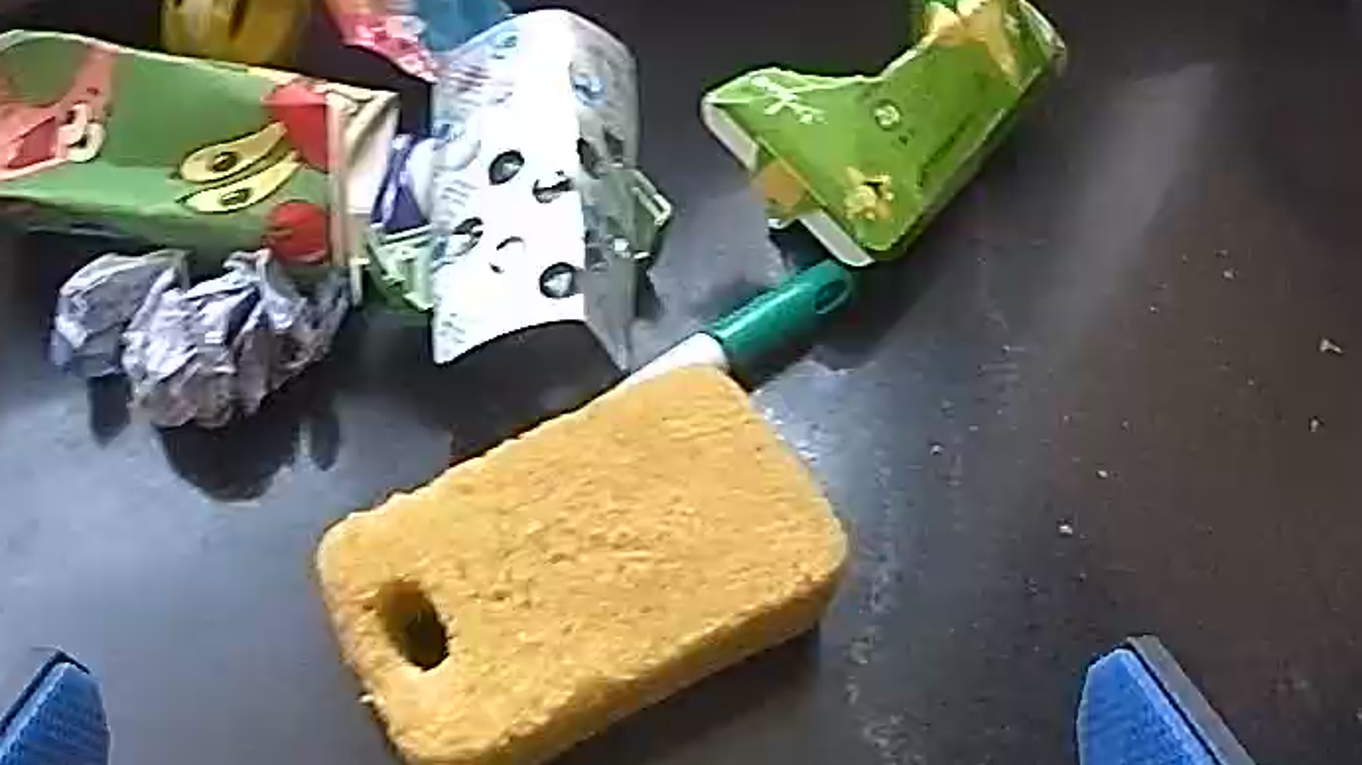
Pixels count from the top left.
What is the depth value of the yellow sponge seen at (584, 572)? I need it in centimeters. Answer in JSON.
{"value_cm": 24.1}

Longest visible extent of the yellow sponge seen at (584, 572)? I need it in centimeters. Answer in JSON.
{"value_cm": 10.5}

How far back from the lens is the worktop seen at (1266, 456)? I need it in centimeters. Answer in JSON.
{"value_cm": 29.5}

